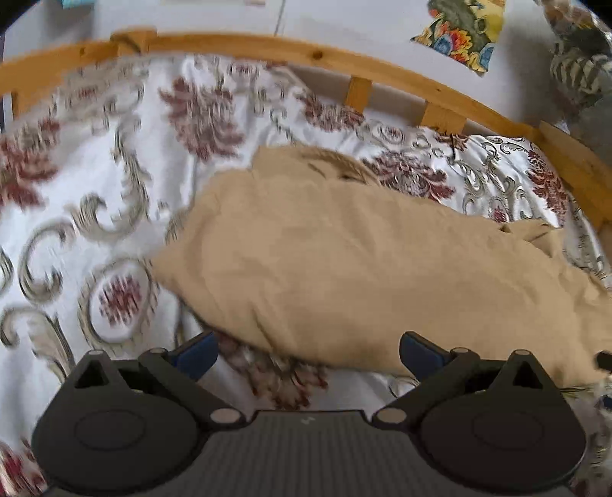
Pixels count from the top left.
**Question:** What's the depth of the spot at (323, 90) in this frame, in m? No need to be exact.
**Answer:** Roughly 0.55 meters.

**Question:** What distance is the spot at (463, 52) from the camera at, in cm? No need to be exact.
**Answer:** Depth: 50 centimeters.

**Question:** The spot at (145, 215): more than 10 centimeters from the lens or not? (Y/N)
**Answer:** Y

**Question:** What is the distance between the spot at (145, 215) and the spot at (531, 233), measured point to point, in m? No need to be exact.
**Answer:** roughly 0.55 meters

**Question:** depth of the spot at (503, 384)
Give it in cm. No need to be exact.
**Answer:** It's about 7 centimeters away.

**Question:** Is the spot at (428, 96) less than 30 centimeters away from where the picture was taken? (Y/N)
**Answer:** N

